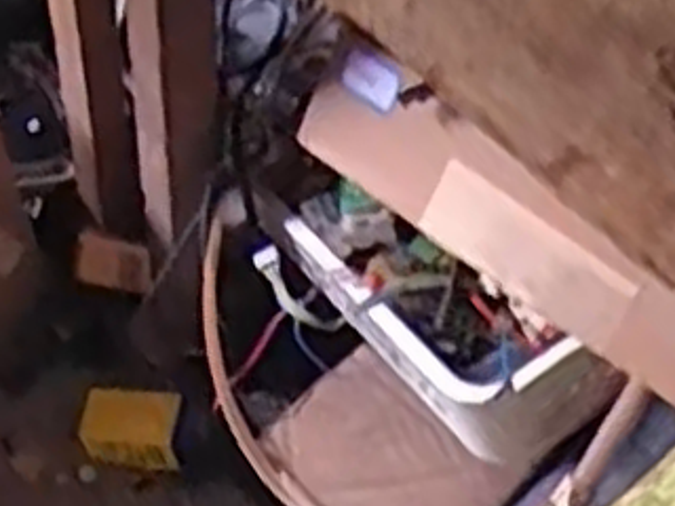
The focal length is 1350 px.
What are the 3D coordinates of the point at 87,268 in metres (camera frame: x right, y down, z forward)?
(-0.215, 0.014, 1.147)

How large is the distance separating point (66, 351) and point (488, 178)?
51.8cm

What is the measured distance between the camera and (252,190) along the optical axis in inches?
39.10

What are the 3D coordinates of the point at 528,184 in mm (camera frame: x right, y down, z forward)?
(109, -40, 788)

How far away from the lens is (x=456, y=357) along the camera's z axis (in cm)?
85.3

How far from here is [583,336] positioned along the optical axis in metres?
0.765

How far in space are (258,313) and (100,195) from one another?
0.212m

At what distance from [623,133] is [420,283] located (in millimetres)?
401

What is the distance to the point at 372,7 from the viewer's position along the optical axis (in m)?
0.567

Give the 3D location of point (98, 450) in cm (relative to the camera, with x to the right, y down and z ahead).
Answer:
(-19.5, 16.1, 109.8)

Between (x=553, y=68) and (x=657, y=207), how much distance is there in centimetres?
6.2

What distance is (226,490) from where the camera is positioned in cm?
106.9

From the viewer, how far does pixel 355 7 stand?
0.579 meters

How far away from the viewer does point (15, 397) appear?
1.177 m

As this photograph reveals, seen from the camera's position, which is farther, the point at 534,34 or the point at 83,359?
the point at 83,359

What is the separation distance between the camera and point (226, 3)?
99.5 centimetres

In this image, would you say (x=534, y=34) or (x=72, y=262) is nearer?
(x=534, y=34)

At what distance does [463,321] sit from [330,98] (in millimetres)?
167

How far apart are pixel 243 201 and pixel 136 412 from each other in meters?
0.213

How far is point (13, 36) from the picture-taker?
1.230 meters
